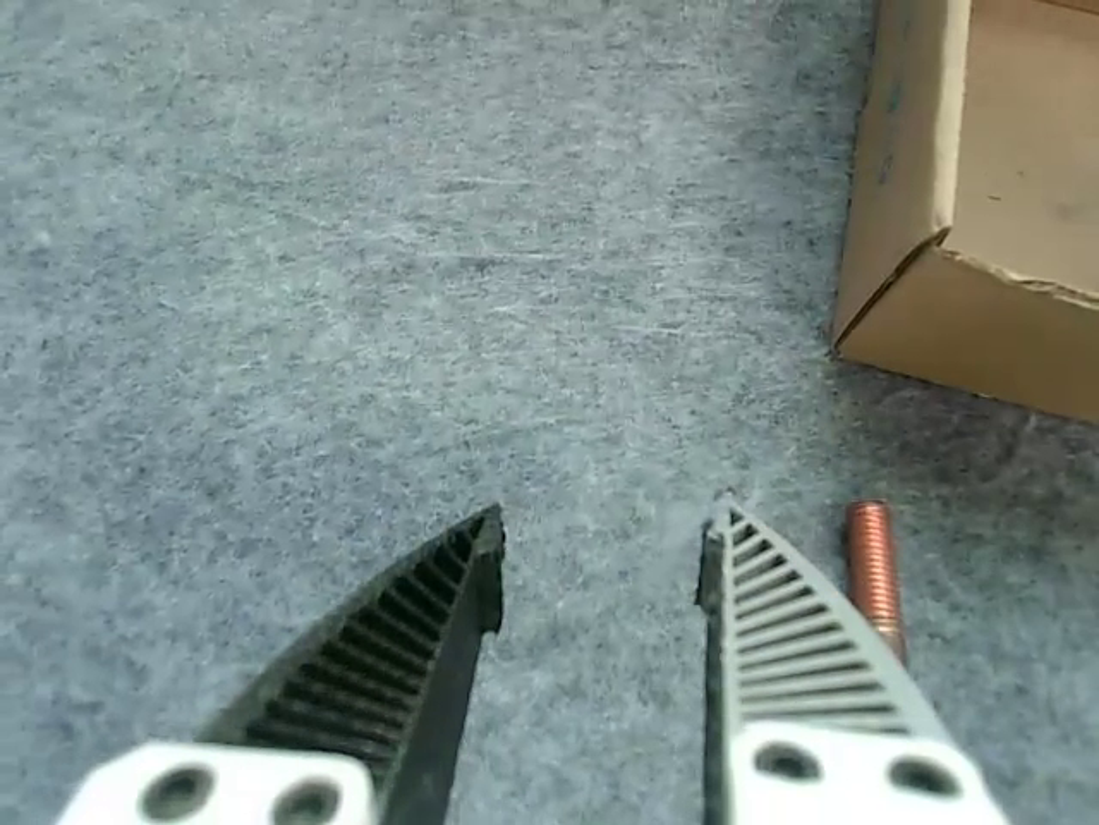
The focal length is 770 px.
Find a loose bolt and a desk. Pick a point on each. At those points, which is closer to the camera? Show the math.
Loose bolt: at (874, 569), depth: about 16.8 cm
Desk: at (346, 258), depth: about 20.3 cm
Comparison: 16.8 < 20.3
Closer to the camera: loose bolt
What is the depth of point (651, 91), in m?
0.232
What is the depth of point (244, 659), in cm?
16.1
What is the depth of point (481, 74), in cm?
23.2
